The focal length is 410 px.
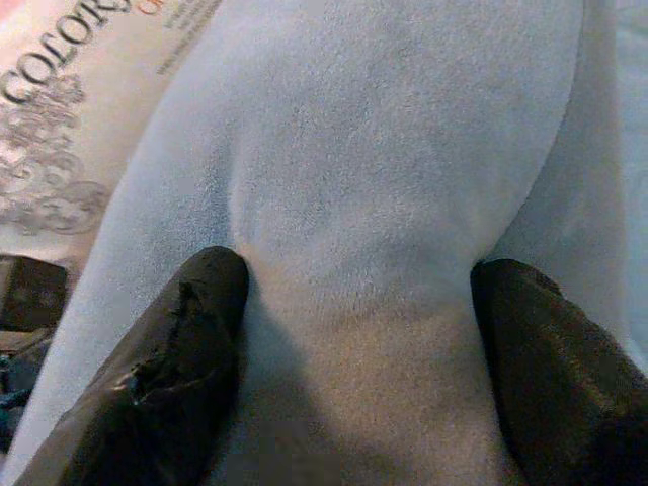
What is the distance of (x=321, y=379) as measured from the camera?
0.075 meters

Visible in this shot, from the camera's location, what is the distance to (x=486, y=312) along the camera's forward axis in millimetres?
82

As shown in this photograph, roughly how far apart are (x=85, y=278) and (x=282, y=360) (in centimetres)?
6.8

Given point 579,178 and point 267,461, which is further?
point 579,178

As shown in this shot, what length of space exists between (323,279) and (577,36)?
0.087 m

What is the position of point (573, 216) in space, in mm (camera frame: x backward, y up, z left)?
(-105, 6, -64)

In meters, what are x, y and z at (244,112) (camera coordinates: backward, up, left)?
(-0.103, 0.032, 0.020)

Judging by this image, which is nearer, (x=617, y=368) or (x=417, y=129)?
(x=617, y=368)

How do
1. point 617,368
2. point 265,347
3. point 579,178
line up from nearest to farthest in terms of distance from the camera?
point 617,368 → point 265,347 → point 579,178

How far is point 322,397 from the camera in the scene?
7.4 cm

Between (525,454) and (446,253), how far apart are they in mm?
37

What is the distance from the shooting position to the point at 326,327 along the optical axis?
7.8cm

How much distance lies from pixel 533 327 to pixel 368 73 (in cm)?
6.2

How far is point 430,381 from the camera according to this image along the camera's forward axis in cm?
7.2

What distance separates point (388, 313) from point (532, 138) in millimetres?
55

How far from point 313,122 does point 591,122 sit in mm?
71

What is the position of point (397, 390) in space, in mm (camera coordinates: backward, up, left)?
(-72, -26, -13)

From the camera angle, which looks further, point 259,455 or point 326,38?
point 326,38

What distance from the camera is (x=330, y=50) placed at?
95mm

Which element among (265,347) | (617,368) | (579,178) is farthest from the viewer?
(579,178)

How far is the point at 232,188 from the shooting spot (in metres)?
0.102

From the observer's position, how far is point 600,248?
0.110 m

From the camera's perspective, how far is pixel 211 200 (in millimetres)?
105
